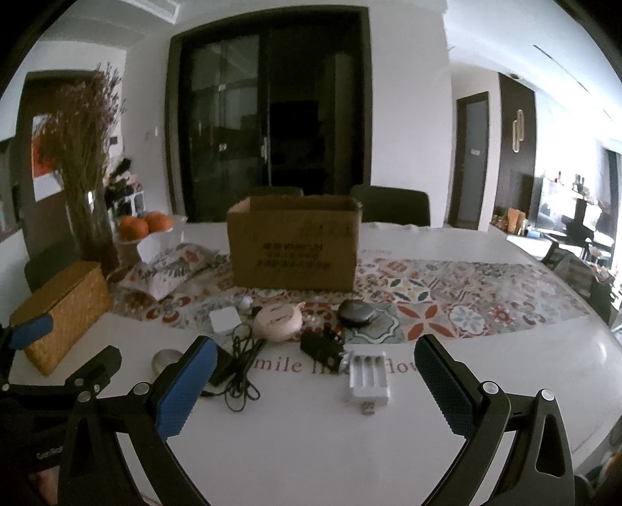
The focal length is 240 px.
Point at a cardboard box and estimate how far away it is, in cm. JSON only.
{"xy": [286, 241], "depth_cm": 39.9}
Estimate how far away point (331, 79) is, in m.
1.376
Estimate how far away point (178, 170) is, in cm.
159.5
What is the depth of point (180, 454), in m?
0.163
